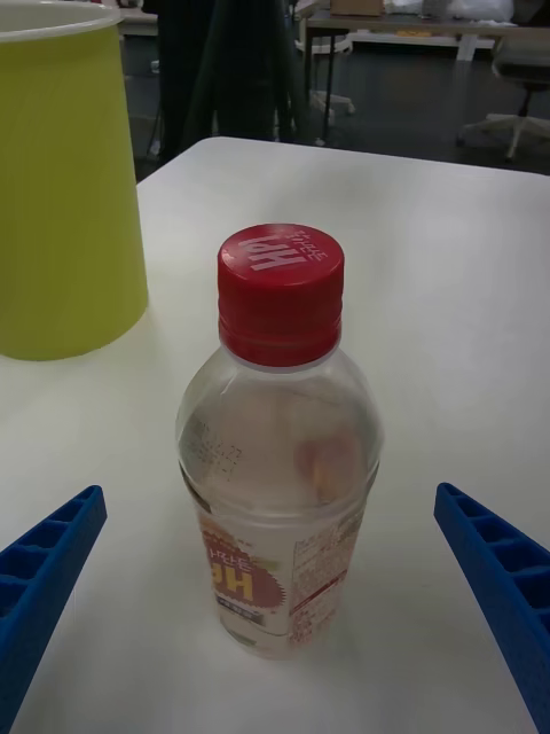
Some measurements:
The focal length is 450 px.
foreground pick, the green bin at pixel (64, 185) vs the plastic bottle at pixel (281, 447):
plastic bottle
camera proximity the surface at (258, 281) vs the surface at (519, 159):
surface at (258, 281)
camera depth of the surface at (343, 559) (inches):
7
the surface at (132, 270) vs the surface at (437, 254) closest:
surface at (132, 270)
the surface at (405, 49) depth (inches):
210
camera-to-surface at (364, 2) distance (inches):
86
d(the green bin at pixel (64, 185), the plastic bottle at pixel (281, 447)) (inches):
11
